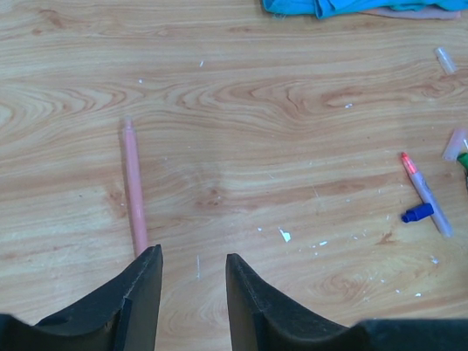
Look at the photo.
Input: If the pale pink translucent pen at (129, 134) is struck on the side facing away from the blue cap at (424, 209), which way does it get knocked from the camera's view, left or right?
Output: Right.
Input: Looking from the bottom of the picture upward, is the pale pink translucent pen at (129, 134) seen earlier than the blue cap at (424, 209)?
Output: No.
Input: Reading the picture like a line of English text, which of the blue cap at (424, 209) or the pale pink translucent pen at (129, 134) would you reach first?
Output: The pale pink translucent pen.
